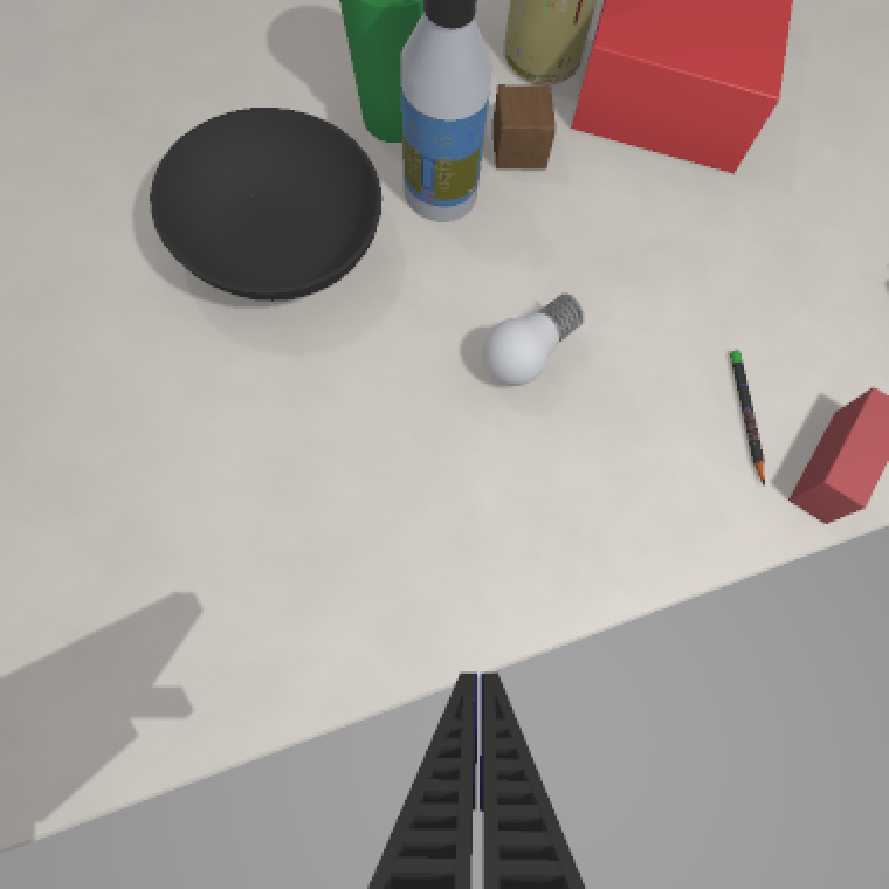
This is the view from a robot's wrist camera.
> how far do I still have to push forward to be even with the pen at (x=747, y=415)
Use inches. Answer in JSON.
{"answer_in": 12}
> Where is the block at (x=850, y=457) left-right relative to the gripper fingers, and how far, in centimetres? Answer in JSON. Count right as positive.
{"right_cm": 24}
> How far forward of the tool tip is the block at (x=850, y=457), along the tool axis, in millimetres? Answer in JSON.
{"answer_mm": 254}
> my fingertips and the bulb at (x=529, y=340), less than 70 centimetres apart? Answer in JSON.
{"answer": true}
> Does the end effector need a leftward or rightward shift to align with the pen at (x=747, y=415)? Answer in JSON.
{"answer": "right"}
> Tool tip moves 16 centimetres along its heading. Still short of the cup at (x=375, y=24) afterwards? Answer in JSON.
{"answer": true}
